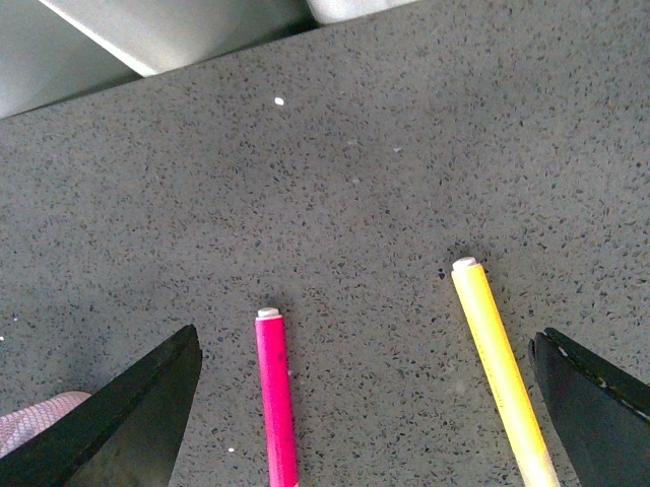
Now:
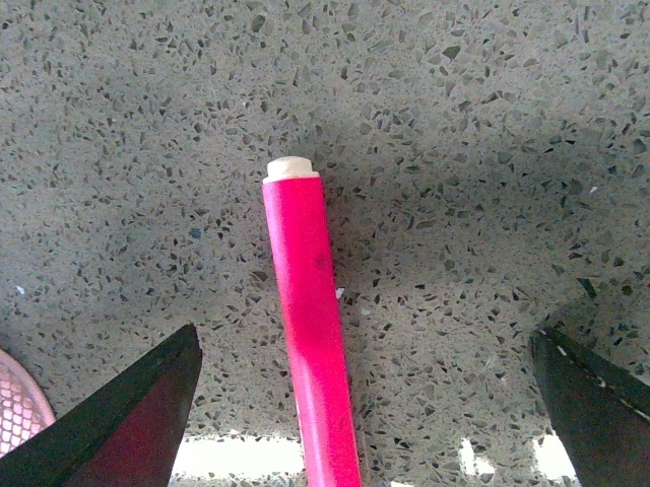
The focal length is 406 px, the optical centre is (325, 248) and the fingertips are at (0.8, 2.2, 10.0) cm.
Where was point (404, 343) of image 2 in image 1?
[320, 399]
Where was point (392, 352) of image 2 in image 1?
[314, 404]
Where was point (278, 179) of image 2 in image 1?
[262, 319]
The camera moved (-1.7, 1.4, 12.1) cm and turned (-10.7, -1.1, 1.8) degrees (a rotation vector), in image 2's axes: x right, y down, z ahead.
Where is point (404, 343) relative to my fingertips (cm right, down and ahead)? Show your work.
Same point in image 1: (320, 399)
Lens distortion: small
With the camera's turn undone = (320, 399) rotated by (10.7, 1.1, -1.8) degrees = (331, 317)
Disparity in x = 331 - 404 = -73 px
Pixels from centre = 331 - 325 = 6 px
Depth = (focal length × move right - pixels from centre × move ahead) / disparity = (406 × (-1.7) - 6 × 12.1) / (-73) = (-690.2 - 72.6) / (-73) = -762.8 / (-73) = 10.4 cm
Right of the camera = (x - centre x) × depth / focal length = (404 - 325) × 10.4 / 406 = 2.0 cm
Down from the camera = (y - centre y) × depth / focal length = (343 - 248) × 10.4 / 406 = 2.4 cm
From the fingertips = (right, down, depth) - fingertips = (2.0, 2.4, 10.4) - (0.8, 2.2, 10.0) = (1.2, 0.2, 0.4) cm
Would closing now pinch that exact spot? yes
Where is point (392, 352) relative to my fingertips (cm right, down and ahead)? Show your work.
Same point in image 1: (314, 404)
Lens distortion: small
With the camera's turn undone = (314, 404) rotated by (10.7, 1.1, -1.8) degrees = (326, 322)
Disparity in x = 326 - 392 = -66 px
Pixels from centre = 326 - 325 = 1 px
Depth = (focal length × move right - pixels from centre × move ahead) / disparity = (406 × (-1.7) - 1 × 12.1) / (-66) = (-690.2 - 12.1) / (-66) = -702.3 / (-66) = 10.6 cm
Right of the camera = (x - centre x) × depth / focal length = (392 - 325) × 10.6 / 406 = 1.7 cm
Down from the camera = (y - centre y) × depth / focal length = (352 - 248) × 10.6 / 406 = 2.7 cm
From the fingertips = (right, down, depth) - fingertips = (1.7, 2.7, 10.6) - (0.8, 2.2, 10.0) = (0.9, 0.5, 0.6) cm
Would closing now pinch that exact spot? yes
